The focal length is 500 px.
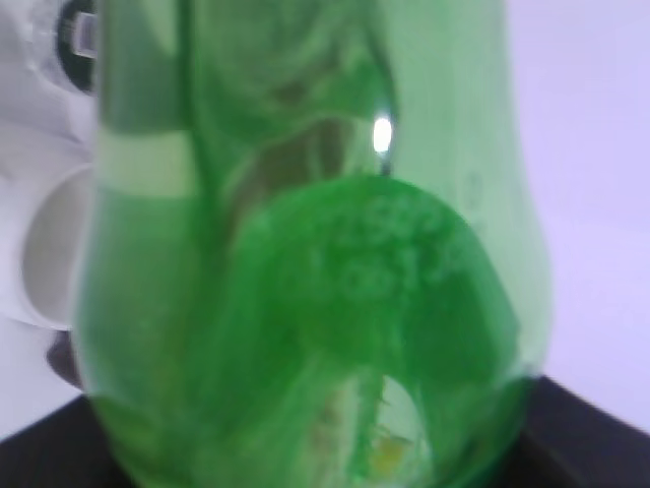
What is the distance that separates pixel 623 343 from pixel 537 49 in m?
0.208

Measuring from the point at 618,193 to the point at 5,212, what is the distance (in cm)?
35.4

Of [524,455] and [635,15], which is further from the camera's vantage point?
[635,15]

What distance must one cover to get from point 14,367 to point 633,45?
43.9 centimetres

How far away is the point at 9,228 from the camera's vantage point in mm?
214

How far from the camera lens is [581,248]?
13.88 inches

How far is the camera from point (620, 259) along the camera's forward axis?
13.57 inches

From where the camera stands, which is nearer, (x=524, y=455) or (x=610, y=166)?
(x=524, y=455)

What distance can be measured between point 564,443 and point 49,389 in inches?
14.34

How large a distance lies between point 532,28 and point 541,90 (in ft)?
0.131

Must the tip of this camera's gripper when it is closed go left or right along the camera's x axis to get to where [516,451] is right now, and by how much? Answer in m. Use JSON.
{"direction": "right", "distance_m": 0.024}

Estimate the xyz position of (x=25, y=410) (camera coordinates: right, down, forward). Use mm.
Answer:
(-201, 123, 334)

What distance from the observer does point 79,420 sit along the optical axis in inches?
2.76

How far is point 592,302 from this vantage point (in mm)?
353

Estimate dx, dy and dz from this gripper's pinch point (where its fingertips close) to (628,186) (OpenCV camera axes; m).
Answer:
(0.201, -0.051, 0.213)

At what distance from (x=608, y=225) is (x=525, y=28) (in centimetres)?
14.4

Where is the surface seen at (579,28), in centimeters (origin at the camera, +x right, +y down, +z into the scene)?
(15.9, -12.4, 31.6)

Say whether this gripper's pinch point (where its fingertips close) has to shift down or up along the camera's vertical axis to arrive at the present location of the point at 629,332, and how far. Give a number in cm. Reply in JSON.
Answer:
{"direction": "down", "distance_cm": 4.8}

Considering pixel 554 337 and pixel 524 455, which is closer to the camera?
pixel 524 455

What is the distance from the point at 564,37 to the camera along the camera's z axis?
321 mm

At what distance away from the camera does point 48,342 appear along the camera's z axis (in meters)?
0.333

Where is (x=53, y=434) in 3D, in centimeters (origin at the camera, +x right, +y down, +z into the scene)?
(-3.6, 2.8, 6.6)

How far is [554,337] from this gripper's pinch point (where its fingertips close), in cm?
30.0

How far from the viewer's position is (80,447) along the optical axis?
0.206 feet

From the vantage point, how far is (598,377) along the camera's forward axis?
1.169 ft
